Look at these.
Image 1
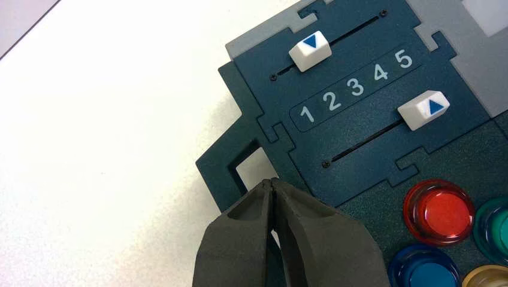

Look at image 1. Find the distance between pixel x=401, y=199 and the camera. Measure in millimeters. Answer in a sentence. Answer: The z-distance from the camera to pixel x=401, y=199 is 134 millimeters.
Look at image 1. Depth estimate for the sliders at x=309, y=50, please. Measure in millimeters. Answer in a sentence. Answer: From the lens, the sliders at x=309, y=50 are about 132 millimeters away.
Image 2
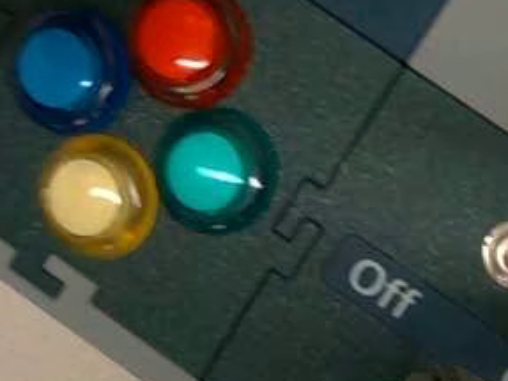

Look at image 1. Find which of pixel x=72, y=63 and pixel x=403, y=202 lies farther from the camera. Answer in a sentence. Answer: Of the two, pixel x=72, y=63 and pixel x=403, y=202, the farther is pixel x=72, y=63.
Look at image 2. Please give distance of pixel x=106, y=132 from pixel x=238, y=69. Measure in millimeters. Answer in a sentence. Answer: The distance of pixel x=106, y=132 from pixel x=238, y=69 is about 41 millimeters.
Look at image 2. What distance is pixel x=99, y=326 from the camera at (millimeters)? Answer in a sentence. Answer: Pixel x=99, y=326 lies at roughly 218 millimeters from the camera.
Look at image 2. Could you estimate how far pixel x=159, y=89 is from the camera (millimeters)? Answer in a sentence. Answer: Pixel x=159, y=89 is at a depth of 206 millimeters.
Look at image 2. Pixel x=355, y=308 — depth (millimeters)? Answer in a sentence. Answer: The estimated depth of pixel x=355, y=308 from the camera is 196 millimeters.
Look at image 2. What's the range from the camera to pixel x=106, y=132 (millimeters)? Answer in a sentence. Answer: Pixel x=106, y=132 has a depth from the camera of 216 millimeters.
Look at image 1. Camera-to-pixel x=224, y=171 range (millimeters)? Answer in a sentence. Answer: By my estimate, pixel x=224, y=171 is 145 millimeters from the camera.
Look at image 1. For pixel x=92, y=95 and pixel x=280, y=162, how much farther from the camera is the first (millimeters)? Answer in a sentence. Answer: The additional distance from the camera to pixel x=92, y=95, beyond pixel x=280, y=162, is 98 millimeters.
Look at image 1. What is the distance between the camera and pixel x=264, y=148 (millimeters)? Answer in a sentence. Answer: The depth of pixel x=264, y=148 is 144 millimeters.
